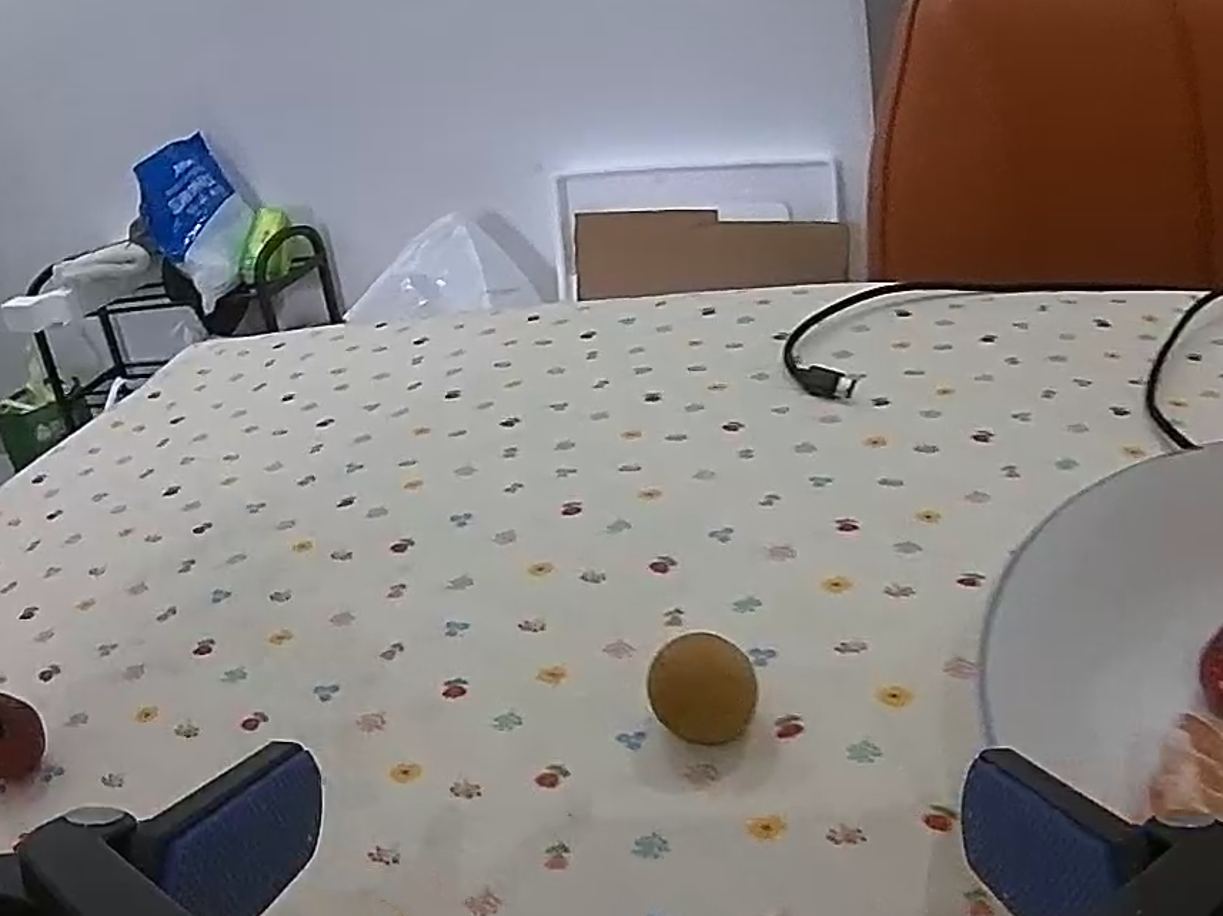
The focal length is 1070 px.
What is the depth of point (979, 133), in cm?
53.9
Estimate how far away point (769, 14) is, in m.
1.520
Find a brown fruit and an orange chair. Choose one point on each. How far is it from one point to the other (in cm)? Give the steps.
Brown fruit: at (704, 689), depth ≈ 24.0 cm
Orange chair: at (1193, 130), depth ≈ 57.6 cm
Offset across the image ≈ 43.2 cm
Depth offset = 57.6 - 24.0 = 33.6 cm
Distance = √(offset across the image² + depth offset²) = √(43.2² + 33.6²) = 54.7 cm
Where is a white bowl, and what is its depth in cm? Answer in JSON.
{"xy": [1079, 558], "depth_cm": 23.2}
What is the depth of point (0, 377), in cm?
229.5
